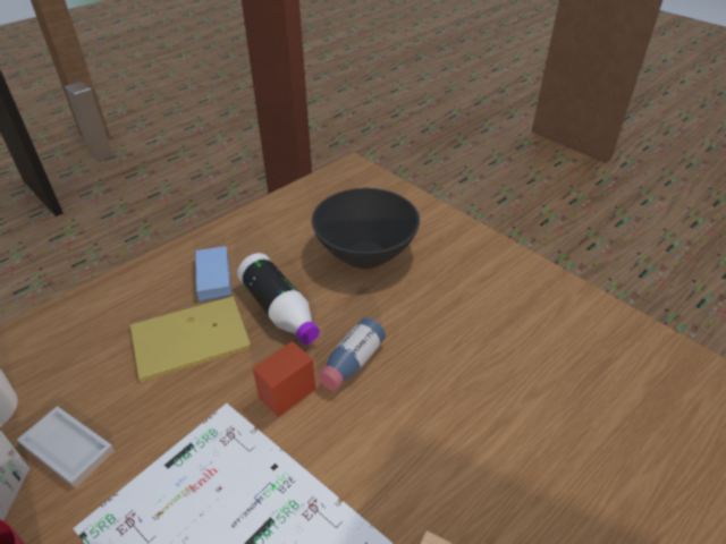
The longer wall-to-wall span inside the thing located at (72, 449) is 9.1 cm.
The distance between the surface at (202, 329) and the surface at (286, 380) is 19.2 cm.
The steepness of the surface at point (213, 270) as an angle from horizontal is 0 degrees.
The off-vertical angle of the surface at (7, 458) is 0 degrees.
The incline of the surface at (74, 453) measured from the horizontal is 0 degrees.
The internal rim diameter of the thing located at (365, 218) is 16.0 cm.
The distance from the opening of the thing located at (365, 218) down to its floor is 7.3 cm.
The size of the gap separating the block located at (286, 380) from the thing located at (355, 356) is 0.6 cm.
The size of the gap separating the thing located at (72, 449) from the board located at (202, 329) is 8.6 cm.
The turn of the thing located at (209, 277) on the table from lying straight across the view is 77 degrees.
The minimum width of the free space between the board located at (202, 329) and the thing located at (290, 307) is 2.2 cm.
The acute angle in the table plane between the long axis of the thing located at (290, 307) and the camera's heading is 35 degrees.
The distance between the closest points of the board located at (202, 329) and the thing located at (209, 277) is 0.8 cm.
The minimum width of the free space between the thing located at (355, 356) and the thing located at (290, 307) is 3.5 cm.
